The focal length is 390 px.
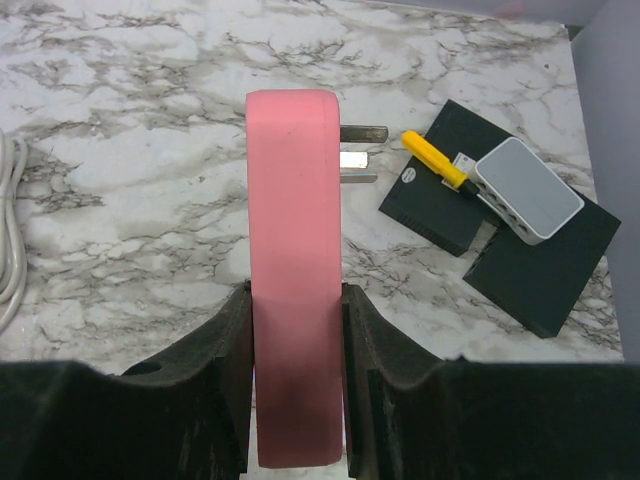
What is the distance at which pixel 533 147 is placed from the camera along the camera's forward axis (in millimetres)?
477

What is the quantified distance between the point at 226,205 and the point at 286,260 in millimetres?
315

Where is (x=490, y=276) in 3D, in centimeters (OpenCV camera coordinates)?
(16.9, 3.4, 39.5)

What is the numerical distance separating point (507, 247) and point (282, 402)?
1.139 feet

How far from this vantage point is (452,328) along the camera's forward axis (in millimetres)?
398

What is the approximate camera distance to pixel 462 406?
0.035 m

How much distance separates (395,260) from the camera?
0.416 metres

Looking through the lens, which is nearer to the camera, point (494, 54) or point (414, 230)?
point (414, 230)

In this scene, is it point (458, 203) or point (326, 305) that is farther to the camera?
point (458, 203)

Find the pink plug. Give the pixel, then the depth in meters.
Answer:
(295, 301), 0.126 meters

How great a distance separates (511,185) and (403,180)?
0.110 meters

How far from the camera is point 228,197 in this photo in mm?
425

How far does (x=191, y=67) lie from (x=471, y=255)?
0.397 m

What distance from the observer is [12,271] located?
37.2 cm

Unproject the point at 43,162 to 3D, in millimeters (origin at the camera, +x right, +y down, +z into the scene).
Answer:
(-304, -87, 421)

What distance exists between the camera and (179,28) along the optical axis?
49.3 centimetres

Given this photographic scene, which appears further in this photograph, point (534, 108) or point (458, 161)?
point (534, 108)

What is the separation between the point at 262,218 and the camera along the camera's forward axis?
0.121m
